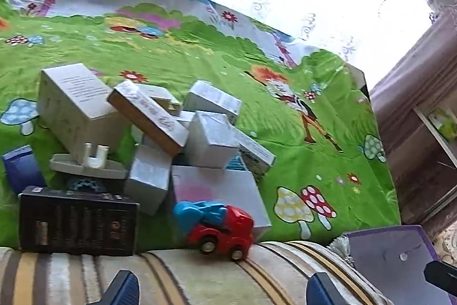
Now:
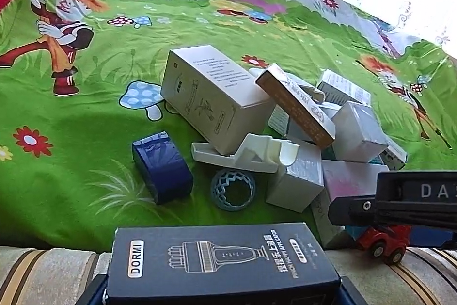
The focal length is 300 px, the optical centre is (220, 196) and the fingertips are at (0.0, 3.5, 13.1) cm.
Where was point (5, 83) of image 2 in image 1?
out of view
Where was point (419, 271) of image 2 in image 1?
[268, 265]
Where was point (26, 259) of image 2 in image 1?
out of view
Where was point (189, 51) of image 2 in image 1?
[59, 70]
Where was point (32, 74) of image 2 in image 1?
out of view
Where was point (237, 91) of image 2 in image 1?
[90, 105]
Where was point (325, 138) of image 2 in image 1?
[173, 146]
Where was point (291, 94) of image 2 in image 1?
[136, 107]
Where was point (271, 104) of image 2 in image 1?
[121, 117]
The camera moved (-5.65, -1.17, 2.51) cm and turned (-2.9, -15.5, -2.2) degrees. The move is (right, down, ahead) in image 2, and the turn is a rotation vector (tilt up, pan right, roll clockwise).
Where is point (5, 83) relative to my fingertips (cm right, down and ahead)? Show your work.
In image 1: out of view, so can't triangulate
Depth by eye: about 20.6 cm
Right of the camera: about -19.6 cm
Down from the camera: about -10.3 cm
Offset = (right, down, depth) - fingertips = (-19.6, -10.3, 20.6) - (0.0, 3.5, 13.1) = (-19.6, -13.8, 7.5) cm
Would the fingertips close on that exact spot? no
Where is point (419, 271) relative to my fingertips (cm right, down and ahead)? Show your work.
In image 1: (268, 265)
Lens distortion: too large to triangulate
Depth by eye: about 18.3 cm
Right of the camera: about 14.8 cm
Down from the camera: about 5.6 cm
Offset = (right, down, depth) - fingertips = (14.8, 5.6, 18.3) - (0.0, 3.5, 13.1) = (14.8, 2.1, 5.2) cm
Would the fingertips close on that exact spot? no
